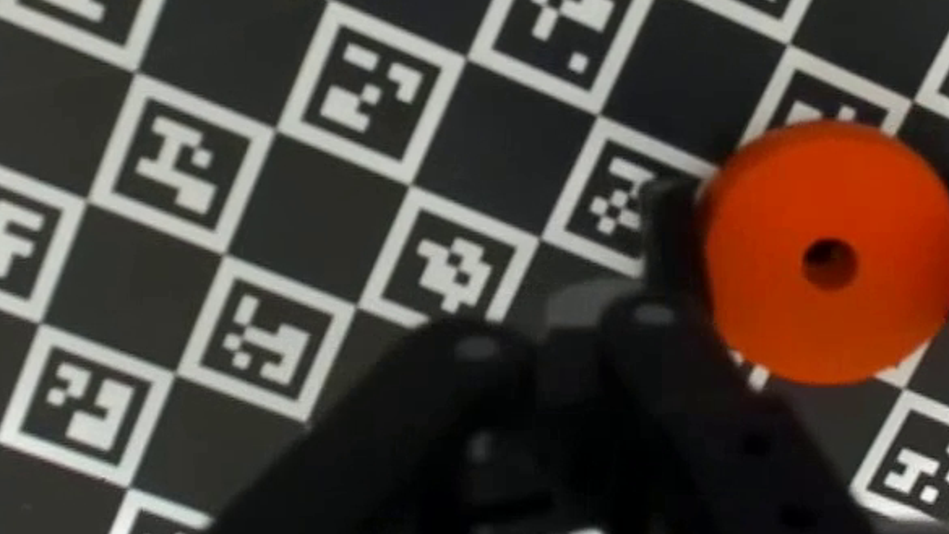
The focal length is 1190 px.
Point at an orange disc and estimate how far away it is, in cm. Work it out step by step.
Position in the image: (829, 208)
Edge pixels: (818, 121), (847, 381)
Size in pixels = sqrt((847 - 818)^2 + (381 - 121)^2) = 262 px
Actual size: about 3.6 cm
Distance = focal length * actual size / size in pixels = 1190 * 3.6 / 262 = 16.4 cm
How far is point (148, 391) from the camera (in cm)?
17.3
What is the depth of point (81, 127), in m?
0.163
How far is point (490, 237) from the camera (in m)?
0.170
